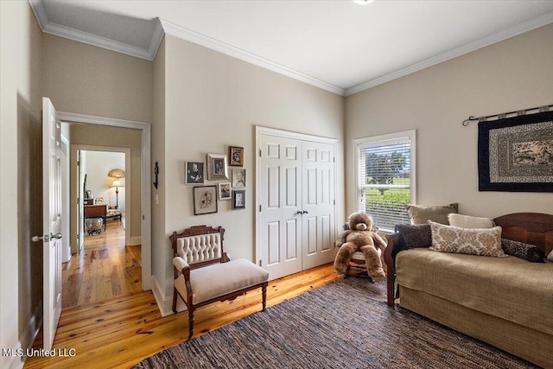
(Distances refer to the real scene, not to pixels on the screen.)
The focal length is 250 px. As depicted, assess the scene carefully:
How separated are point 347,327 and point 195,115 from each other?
104 inches

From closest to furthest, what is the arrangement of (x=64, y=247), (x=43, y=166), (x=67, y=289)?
1. (x=43, y=166)
2. (x=67, y=289)
3. (x=64, y=247)

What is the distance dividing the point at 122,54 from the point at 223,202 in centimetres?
210

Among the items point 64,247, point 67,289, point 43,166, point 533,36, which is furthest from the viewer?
point 64,247

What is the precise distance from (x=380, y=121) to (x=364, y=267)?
2.23 meters

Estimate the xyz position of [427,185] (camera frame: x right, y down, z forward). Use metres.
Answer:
(2.03, 0.01, 3.33)

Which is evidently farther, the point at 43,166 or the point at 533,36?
the point at 533,36

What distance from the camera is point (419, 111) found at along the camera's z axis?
339cm

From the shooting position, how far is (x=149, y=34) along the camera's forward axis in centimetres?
271

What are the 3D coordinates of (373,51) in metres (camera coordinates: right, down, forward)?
(1.21, -1.66, 3.07)

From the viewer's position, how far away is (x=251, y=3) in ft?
7.33

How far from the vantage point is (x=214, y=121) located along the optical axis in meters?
2.87

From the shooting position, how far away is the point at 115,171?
888 cm

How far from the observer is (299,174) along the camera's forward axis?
12.0ft

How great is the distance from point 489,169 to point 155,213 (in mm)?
3881

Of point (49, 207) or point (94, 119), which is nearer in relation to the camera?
point (49, 207)

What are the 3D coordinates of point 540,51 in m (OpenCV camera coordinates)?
(2.65, -1.34, 2.48)

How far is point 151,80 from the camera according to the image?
3084 millimetres

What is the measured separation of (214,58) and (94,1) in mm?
1142

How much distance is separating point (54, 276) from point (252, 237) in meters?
1.93

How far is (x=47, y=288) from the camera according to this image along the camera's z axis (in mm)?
1915

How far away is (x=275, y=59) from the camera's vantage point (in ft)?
10.7

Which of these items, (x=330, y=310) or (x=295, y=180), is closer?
(x=330, y=310)
